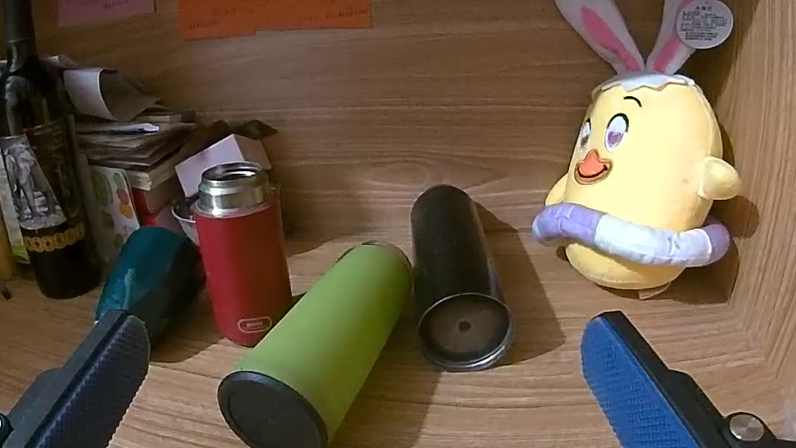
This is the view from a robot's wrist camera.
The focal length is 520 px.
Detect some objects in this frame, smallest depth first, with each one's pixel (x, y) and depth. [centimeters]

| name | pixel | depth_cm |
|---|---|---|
| black tumbler | [465, 323] | 32.5 |
| red thermos bottle | [236, 211] | 33.4 |

